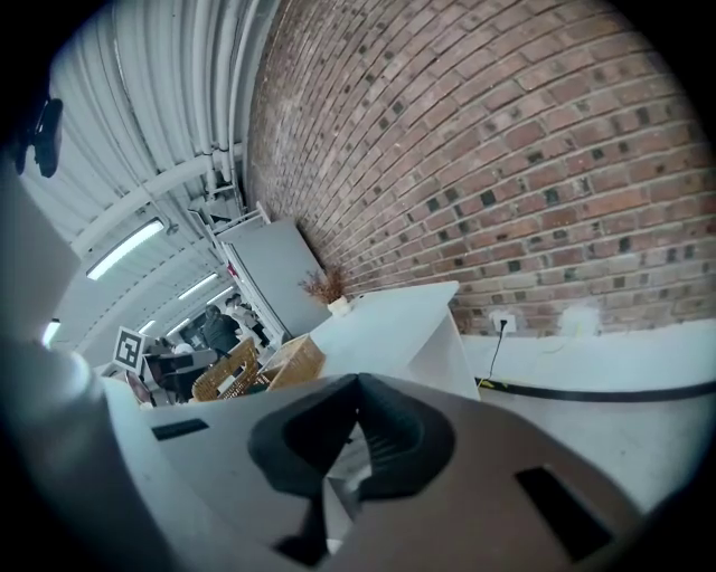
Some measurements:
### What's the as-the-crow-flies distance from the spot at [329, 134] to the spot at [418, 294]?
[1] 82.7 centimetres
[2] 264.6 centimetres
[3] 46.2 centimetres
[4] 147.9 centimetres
1

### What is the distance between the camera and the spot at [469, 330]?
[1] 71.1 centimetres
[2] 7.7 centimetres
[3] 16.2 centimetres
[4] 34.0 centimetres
1

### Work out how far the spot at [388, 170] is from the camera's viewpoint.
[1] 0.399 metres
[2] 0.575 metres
2

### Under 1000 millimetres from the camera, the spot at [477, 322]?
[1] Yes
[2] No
1

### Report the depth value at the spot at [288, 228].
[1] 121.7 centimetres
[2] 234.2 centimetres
1

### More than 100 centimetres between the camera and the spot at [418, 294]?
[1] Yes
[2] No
2

